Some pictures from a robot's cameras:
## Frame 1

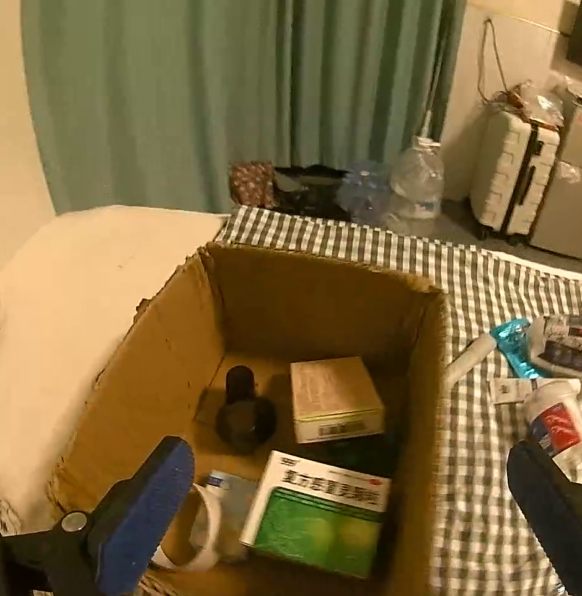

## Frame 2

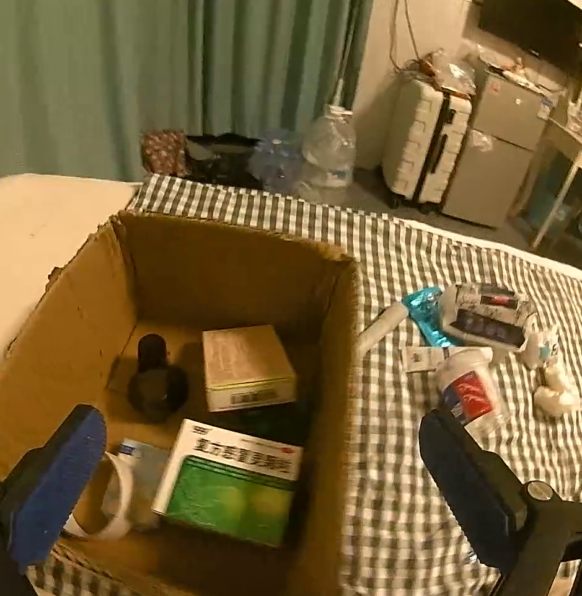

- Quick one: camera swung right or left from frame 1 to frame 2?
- Right.
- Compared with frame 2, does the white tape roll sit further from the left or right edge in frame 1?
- Left.
